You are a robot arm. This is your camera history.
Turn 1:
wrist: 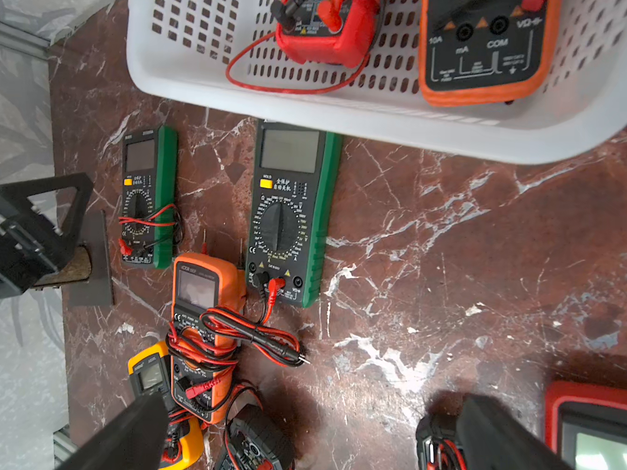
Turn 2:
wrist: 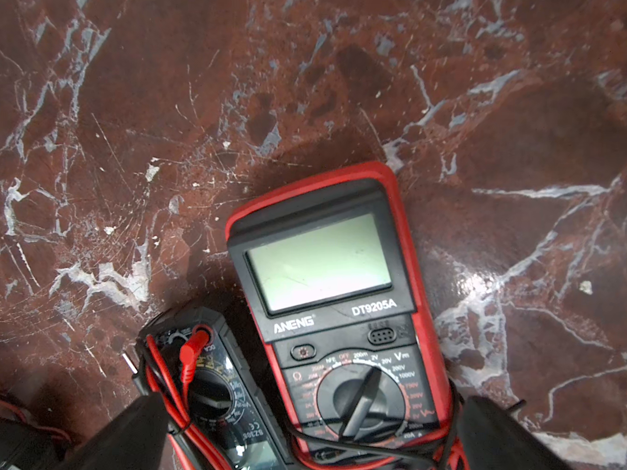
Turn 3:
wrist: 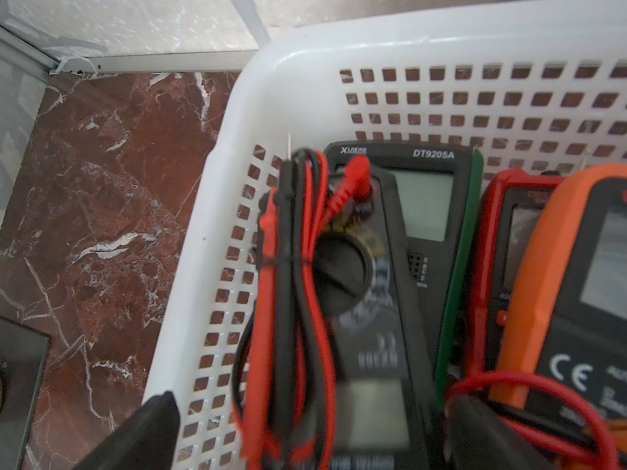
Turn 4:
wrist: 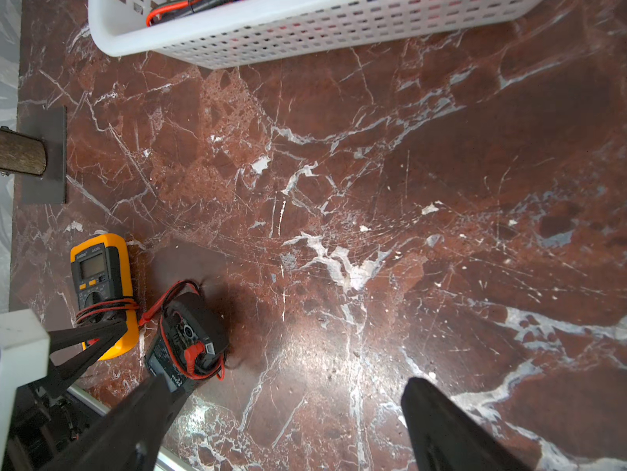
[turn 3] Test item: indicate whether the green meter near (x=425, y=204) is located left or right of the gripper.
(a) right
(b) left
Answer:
a
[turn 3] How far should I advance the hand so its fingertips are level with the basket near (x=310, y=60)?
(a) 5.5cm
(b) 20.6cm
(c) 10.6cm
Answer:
c
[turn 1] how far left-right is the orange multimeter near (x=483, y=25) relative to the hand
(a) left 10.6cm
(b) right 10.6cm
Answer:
b
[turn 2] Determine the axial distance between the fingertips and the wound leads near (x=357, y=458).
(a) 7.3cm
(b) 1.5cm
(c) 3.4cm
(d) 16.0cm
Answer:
c
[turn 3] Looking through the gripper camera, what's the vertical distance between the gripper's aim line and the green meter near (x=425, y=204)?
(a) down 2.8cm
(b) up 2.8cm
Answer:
b
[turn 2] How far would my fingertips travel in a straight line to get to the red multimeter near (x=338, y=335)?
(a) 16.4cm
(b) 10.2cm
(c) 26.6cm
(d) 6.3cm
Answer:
d
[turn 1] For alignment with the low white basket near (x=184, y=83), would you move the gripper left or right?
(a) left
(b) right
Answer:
a
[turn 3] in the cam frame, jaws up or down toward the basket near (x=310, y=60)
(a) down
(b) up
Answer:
b
